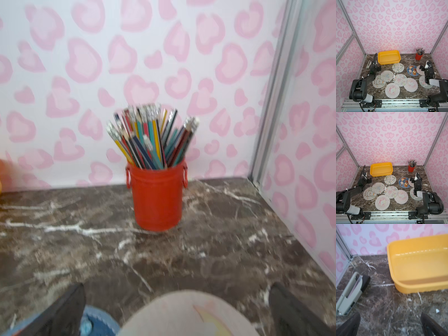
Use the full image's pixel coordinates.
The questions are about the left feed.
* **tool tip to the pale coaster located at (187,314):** 6.8 inches
